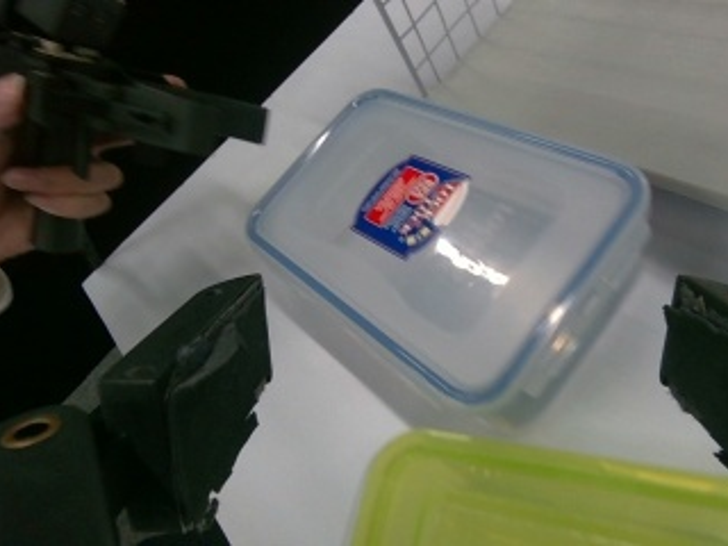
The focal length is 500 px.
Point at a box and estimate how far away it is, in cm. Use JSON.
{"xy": [449, 233], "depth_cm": 21.9}
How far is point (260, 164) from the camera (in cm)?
43.2
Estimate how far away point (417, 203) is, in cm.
23.5
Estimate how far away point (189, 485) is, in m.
0.07
